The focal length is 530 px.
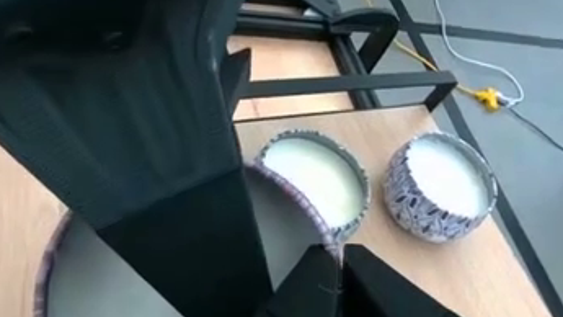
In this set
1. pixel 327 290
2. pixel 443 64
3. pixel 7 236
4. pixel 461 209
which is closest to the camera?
pixel 327 290

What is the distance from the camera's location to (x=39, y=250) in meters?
0.379

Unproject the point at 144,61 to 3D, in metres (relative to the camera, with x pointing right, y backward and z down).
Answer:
(-0.026, -0.099, -0.018)

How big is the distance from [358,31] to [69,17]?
0.555 m

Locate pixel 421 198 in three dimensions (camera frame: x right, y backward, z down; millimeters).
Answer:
(76, -284, 22)

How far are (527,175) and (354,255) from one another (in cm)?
204.1

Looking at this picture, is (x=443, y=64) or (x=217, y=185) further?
(x=443, y=64)

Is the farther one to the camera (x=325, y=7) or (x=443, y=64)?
(x=443, y=64)

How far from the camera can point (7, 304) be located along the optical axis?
0.350 m

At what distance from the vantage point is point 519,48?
2434 mm

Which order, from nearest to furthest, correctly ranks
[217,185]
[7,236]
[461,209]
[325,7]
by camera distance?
[217,185], [461,209], [7,236], [325,7]

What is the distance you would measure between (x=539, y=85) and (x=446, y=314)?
251.3 centimetres

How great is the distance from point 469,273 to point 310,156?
123mm

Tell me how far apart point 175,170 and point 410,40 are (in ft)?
7.159

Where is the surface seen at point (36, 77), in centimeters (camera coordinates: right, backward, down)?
(-4.3, -9.4, -1.4)

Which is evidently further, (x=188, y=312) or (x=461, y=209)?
(x=461, y=209)

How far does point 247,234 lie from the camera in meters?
0.105

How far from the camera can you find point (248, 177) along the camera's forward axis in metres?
0.112

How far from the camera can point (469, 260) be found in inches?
12.33

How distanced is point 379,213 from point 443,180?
41 millimetres

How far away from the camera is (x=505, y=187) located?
1858 mm

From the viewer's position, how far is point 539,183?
1925 millimetres

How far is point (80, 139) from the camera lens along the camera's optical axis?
9.8 centimetres
